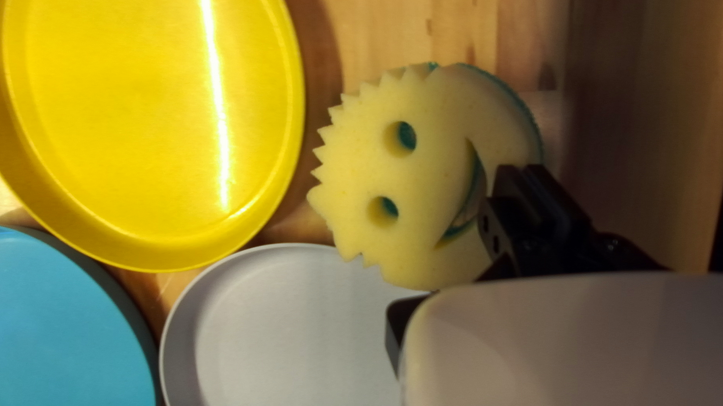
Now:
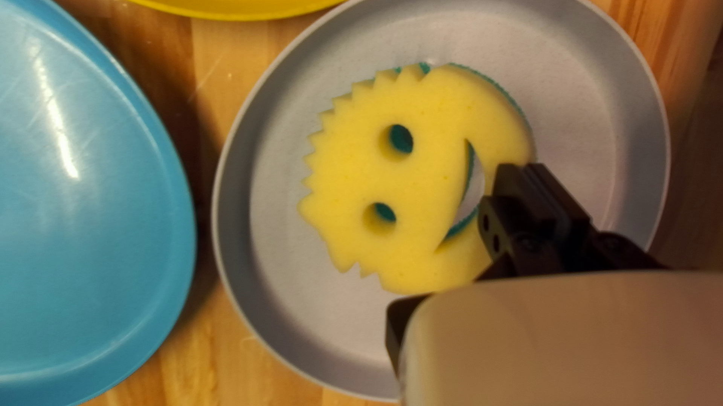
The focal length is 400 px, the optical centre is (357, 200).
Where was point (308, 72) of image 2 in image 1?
[218, 289]
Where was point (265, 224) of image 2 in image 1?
[206, 380]
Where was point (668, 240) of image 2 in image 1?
out of view
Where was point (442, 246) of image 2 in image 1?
moved
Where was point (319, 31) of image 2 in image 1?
[207, 276]
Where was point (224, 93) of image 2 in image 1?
[175, 297]
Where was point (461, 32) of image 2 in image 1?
[314, 266]
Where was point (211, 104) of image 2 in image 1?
[168, 303]
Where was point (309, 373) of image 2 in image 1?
out of view
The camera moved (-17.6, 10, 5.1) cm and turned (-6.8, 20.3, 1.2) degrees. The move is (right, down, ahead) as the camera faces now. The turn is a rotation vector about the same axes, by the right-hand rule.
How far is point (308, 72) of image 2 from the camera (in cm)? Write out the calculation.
Match in image 1: (218, 289)
Lens distortion: small
Without the rotation = (218, 289) rotated by (6.8, -20.3, -1.2) degrees = (36, 259)
Parallax in x = 36 - 308 = -272 px
Pixels from centre = 36 - 357 = -321 px
Depth = (focal length * move right - pixels from centre * move ahead) / parallax = (400 * (-17.6) - (-321) * 5.1) / (-272) = (-7040 - (-1637.1)) / (-272) = -5402.9 / (-272) = 19.9 cm
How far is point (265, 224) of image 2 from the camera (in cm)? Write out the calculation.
Match in image 1: (206, 380)
Lens distortion: small
Without the rotation = (206, 380) rotated by (6.8, -20.3, -1.2) degrees = (29, 364)
Parallax in x = 29 - 265 = -236 px
Pixels from centre = 29 - 357 = -328 px
Depth = (focal length * move right - pixels from centre * move ahead) / parallax = (400 * (-17.6) - (-328) * 5.1) / (-236) = (-7040 - (-1672.8)) / (-236) = -5367.2 / (-236) = 22.7 cm
